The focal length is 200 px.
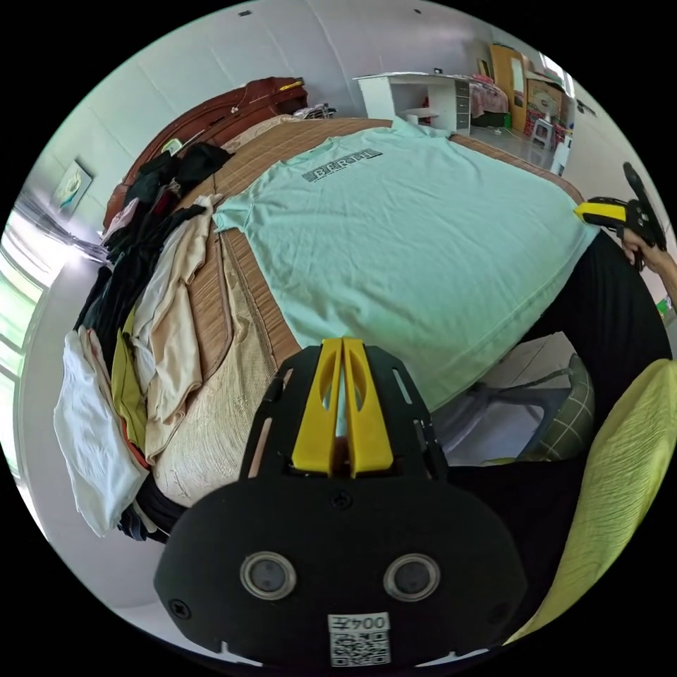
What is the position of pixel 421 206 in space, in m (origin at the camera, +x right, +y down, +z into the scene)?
(0.116, -0.202, 0.235)

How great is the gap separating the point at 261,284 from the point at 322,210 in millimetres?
165

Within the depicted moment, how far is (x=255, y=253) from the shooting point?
0.974ft

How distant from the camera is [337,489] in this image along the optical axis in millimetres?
48

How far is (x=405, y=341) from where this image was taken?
0.17 m

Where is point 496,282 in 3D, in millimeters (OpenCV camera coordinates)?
(154, -62, 156)

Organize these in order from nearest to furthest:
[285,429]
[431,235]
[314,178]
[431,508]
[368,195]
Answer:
[431,508] → [285,429] → [431,235] → [368,195] → [314,178]

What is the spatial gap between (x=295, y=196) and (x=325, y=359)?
1.292ft

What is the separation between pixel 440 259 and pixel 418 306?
0.225 feet

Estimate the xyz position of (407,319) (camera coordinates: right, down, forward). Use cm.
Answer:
(5.9, -2.3, 17.2)

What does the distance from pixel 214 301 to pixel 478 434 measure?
33.56 inches

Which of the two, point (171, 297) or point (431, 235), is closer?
point (431, 235)

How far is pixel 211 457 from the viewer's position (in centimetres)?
16.5

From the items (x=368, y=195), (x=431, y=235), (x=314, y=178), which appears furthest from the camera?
(x=314, y=178)

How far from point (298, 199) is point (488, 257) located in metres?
0.35

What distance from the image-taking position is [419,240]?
20.9 centimetres

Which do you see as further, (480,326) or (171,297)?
(171,297)

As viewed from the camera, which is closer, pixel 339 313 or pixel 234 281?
pixel 339 313

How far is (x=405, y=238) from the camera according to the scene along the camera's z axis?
0.22m

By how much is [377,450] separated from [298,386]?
4.4 cm

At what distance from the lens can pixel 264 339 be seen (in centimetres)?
22.0

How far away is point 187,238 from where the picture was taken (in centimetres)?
39.3

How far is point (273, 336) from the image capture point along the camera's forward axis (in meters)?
0.22
